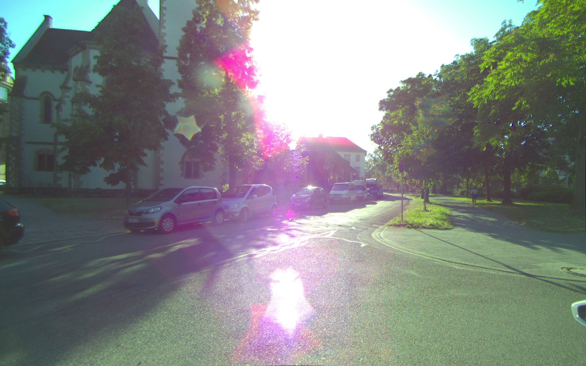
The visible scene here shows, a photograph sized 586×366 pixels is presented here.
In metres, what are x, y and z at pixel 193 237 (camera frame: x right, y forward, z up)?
(-2.87, 8.43, -1.41)

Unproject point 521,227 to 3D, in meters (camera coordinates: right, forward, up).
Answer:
(8.75, 11.61, -1.55)

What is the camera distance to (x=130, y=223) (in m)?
9.10

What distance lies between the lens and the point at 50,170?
98.5 feet

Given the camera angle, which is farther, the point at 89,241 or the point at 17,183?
the point at 17,183

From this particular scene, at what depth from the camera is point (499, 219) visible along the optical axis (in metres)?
14.4

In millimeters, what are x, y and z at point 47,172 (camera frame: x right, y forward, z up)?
(-24647, 29935, 1259)

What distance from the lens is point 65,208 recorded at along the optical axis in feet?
45.3

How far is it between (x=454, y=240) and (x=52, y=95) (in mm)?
37233

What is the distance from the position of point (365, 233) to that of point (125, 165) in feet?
36.0

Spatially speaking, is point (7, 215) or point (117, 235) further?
point (117, 235)

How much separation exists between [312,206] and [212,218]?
11.7 m

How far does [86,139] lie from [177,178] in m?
15.7

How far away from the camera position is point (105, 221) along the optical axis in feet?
34.8

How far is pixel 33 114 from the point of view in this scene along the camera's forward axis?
29.7 meters

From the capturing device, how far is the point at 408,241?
29.7ft

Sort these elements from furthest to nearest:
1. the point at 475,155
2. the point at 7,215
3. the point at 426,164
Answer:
the point at 475,155 > the point at 426,164 > the point at 7,215

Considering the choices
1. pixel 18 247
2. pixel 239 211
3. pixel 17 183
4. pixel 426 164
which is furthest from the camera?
pixel 17 183

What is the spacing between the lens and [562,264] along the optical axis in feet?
20.9

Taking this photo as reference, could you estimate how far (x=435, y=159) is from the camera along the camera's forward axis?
2000 centimetres

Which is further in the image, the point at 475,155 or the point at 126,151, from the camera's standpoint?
the point at 475,155

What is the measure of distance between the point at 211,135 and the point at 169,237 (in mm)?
12213

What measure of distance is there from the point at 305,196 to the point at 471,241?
1156 centimetres
